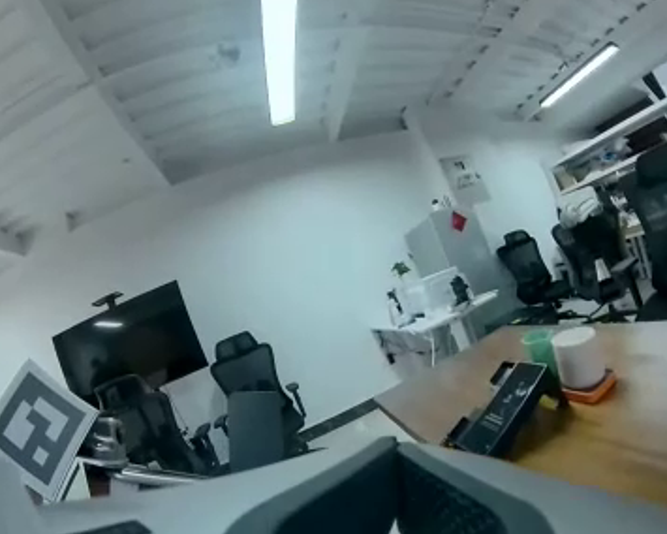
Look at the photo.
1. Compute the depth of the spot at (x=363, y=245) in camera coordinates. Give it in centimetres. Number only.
263.3
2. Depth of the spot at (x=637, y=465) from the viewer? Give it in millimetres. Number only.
154
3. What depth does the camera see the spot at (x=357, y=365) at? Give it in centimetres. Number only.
241.8
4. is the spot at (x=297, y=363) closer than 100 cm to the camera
no
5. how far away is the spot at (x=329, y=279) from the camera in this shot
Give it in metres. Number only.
2.540
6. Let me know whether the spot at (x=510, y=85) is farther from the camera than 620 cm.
no
